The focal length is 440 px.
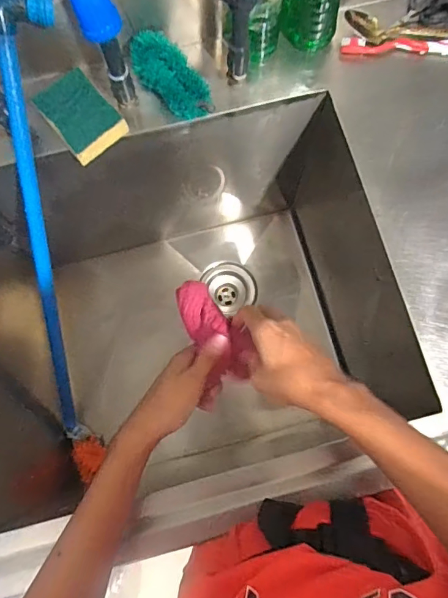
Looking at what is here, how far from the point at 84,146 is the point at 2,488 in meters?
0.428

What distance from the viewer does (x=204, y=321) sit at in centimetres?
48.9

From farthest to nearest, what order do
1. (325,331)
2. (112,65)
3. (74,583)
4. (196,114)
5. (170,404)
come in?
(325,331)
(196,114)
(112,65)
(170,404)
(74,583)

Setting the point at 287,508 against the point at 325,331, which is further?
the point at 325,331

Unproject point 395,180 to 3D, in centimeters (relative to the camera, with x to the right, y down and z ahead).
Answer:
(21.8, -15.0, 56.3)

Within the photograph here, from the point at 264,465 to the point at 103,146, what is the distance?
428 mm

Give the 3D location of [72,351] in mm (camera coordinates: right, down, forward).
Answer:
(-318, 111, 930)

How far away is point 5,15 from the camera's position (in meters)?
0.472

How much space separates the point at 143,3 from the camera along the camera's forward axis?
559 millimetres

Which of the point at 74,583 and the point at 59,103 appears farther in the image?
the point at 59,103

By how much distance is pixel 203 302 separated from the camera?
0.498 m

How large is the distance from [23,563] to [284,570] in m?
0.284

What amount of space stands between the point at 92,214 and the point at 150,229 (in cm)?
15.0

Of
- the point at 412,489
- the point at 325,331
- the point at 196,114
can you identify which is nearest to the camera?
the point at 412,489

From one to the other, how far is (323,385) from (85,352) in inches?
26.21

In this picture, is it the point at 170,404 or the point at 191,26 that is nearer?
the point at 170,404

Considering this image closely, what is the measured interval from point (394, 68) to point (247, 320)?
0.412 m

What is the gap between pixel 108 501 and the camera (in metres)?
0.395

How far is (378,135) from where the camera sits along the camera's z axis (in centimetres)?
58.1

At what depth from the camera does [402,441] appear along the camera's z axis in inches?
13.64

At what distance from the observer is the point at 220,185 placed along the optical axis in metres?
0.921

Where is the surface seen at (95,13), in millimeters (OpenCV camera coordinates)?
(-60, -134, 208)

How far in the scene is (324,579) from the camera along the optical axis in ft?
1.017
